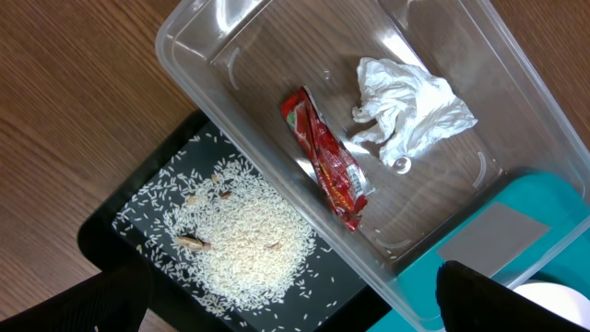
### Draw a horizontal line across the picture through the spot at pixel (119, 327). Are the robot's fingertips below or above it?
above

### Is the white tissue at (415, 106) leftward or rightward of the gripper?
right

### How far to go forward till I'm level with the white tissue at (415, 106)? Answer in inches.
6.8 inches

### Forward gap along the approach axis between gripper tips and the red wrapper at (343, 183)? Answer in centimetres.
18.3 centimetres

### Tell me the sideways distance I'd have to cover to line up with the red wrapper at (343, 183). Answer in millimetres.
right by 45 millimetres

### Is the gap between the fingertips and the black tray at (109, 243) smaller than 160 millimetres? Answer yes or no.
no

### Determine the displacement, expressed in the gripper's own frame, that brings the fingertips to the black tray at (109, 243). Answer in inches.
left by 7.4 inches, down by 5.1 inches, forward by 6.4 inches

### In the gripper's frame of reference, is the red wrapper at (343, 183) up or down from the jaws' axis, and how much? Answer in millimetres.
down by 69 millimetres

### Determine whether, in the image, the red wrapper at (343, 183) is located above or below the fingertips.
above

